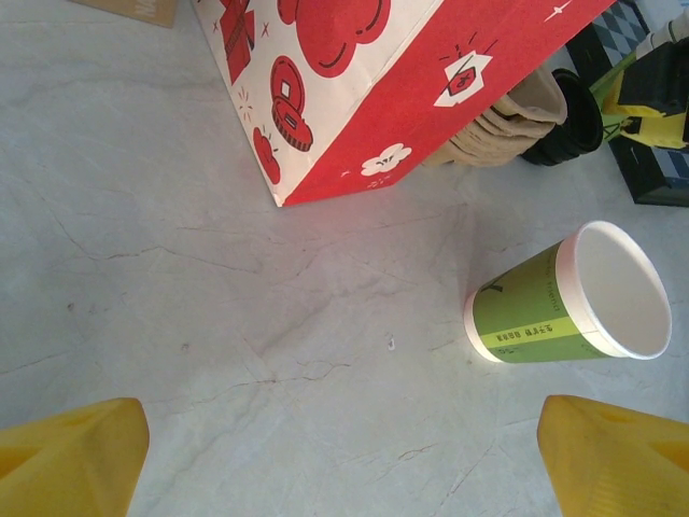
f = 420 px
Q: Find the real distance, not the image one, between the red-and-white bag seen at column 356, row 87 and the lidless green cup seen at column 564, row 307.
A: 17.1 cm.
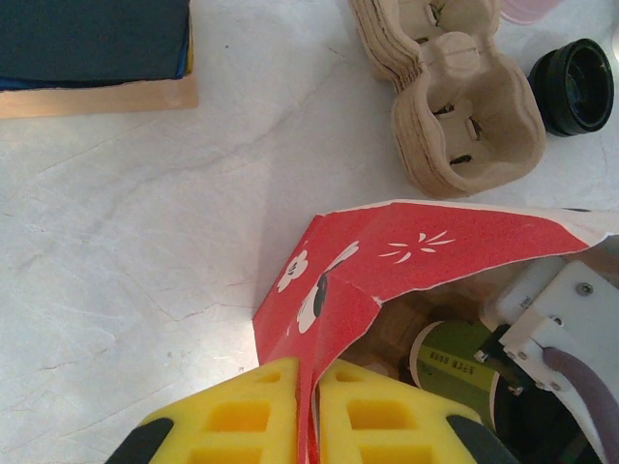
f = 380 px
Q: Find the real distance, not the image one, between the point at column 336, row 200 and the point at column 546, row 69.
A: 24.5 cm.
